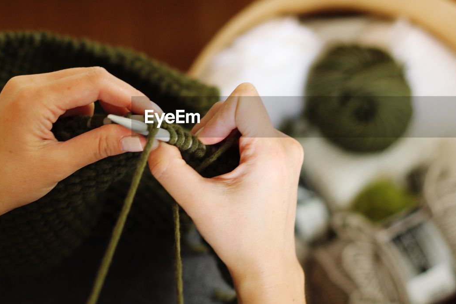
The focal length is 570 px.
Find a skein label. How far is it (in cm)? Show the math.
Position in the image: (420, 258)
Opposite edges: (400, 218), (442, 299)
Apparent size = √((442 - 400)² + (299 - 218)²) = 91 px
Physical size ≈ 7.6 cm
Depth = focal length · physical size / apparent size = 570 · 7.6 / 91 = 47.6 cm
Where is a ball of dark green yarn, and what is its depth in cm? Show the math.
Position in the image: (359, 98)
Opposite edges: (323, 56), (394, 141)
Apparent size = √((394 - 323)² + (141 - 56)²) = 111 px
Physical size ≈ 10.2 cm
Depth = focal length · physical size / apparent size = 570 · 10.2 / 111 = 52.4 cm
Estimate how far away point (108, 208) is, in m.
0.375
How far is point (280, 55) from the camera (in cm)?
53.5
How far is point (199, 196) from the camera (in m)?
0.261
